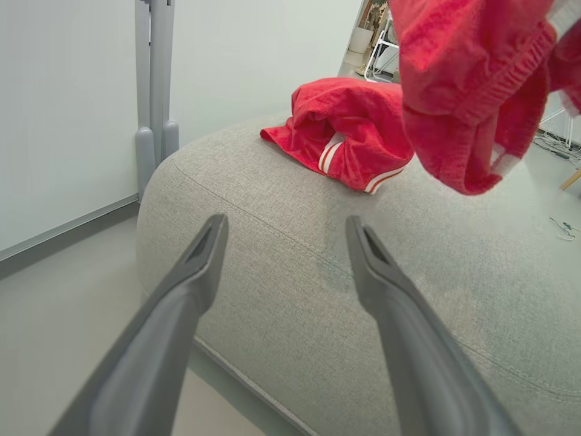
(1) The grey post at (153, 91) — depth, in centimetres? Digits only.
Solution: 56.5
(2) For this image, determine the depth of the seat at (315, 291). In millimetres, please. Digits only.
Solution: 283
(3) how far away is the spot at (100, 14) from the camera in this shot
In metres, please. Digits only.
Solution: 0.414
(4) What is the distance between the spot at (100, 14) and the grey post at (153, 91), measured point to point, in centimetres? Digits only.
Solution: 16.2
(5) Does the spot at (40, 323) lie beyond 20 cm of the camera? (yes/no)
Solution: yes
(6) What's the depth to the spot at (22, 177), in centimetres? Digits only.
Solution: 43.0
